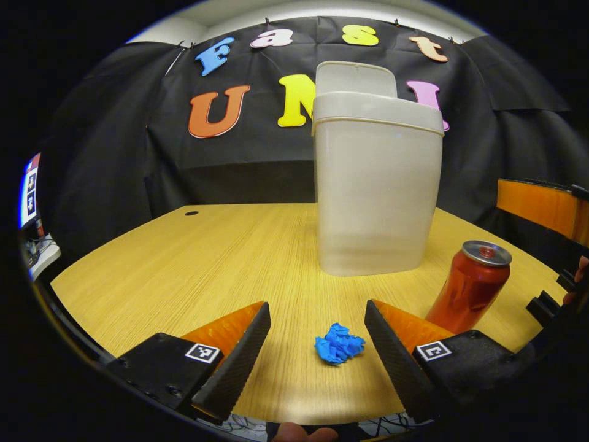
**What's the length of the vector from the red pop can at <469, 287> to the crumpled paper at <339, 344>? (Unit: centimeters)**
12.2cm

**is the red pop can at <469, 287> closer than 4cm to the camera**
No

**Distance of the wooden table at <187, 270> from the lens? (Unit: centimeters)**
Around 29.0cm.

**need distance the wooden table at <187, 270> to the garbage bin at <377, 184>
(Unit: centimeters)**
Estimated: 32.7cm.

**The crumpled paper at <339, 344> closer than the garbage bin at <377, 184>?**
Yes

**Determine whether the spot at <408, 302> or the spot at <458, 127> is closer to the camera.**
That would be the spot at <408, 302>.

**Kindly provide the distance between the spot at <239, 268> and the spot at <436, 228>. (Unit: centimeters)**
Just about 47.9cm.

